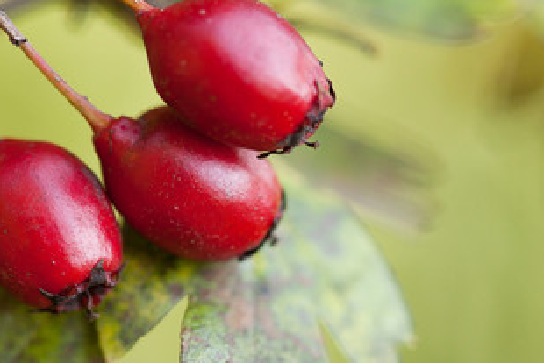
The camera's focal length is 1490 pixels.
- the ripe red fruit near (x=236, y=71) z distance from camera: 8.4 cm
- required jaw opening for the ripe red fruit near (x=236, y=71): 0.8 cm
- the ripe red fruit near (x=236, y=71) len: 1.2 cm
